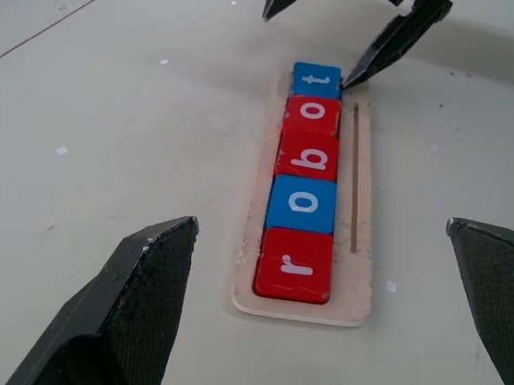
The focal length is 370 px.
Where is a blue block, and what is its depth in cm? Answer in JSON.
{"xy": [302, 205], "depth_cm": 18.2}
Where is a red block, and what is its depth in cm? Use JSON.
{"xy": [293, 272], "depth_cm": 16.1}
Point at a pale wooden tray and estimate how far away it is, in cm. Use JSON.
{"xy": [347, 307], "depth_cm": 15.9}
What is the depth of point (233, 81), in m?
0.25
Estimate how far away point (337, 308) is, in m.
0.16
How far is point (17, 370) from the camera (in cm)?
5.3
